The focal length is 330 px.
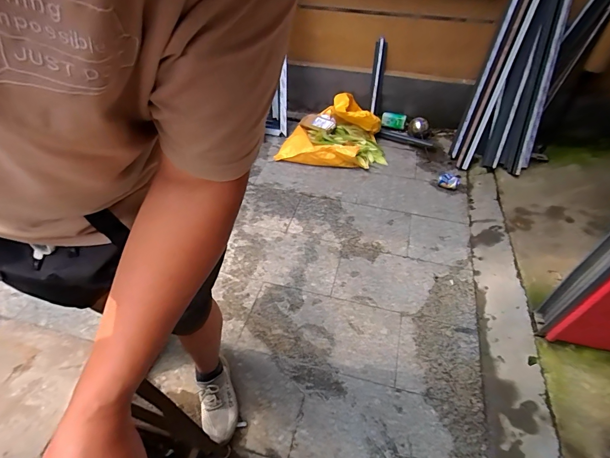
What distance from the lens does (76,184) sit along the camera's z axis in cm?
31.7

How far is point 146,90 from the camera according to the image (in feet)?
0.775

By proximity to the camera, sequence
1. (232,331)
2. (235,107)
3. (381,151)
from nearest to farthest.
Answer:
(235,107)
(232,331)
(381,151)

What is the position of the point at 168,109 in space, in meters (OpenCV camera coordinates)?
(-0.100, -0.088, 0.247)

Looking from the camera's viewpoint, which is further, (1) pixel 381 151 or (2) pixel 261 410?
(1) pixel 381 151

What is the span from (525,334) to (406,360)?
1.484ft

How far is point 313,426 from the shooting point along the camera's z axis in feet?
3.445

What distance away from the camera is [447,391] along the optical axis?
1.105 meters

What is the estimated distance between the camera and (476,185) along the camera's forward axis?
5.750 ft

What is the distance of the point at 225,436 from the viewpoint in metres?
1.010

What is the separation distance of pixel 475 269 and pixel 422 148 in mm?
892

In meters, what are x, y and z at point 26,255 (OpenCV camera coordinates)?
(-0.433, 0.041, 0.533)

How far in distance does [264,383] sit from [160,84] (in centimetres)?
110.9

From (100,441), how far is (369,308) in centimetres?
112.7

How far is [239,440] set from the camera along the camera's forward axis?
40.50 inches

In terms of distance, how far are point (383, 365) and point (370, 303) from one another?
248 mm

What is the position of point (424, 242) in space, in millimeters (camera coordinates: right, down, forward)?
(578, 66, 1541)

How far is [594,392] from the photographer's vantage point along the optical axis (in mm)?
1023

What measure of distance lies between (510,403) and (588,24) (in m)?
2.089

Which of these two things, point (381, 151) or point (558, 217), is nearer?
point (558, 217)

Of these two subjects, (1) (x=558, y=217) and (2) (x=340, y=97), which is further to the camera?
(2) (x=340, y=97)

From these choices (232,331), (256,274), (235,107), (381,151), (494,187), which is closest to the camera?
(235,107)

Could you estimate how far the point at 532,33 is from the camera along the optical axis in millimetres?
1666
